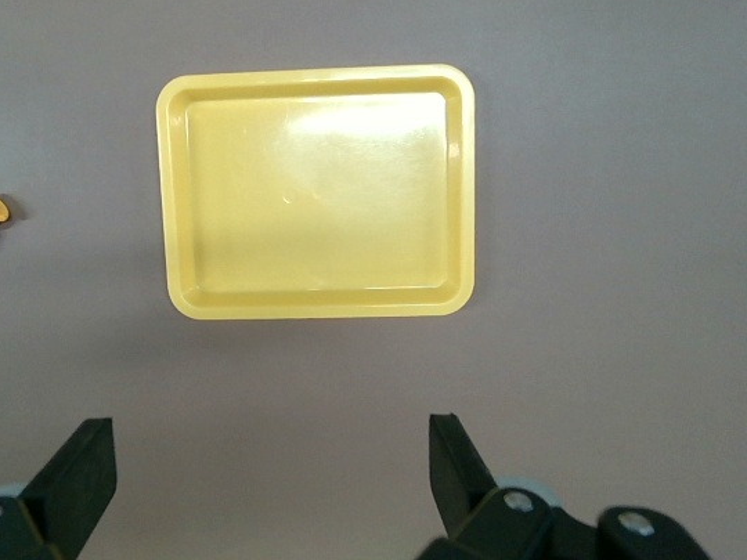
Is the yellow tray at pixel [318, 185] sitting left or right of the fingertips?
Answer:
right
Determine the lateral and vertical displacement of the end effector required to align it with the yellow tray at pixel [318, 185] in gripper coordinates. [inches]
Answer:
right: 1.1 inches / up: 2.3 inches
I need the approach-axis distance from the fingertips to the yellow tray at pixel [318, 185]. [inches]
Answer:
approx. 17.2 inches
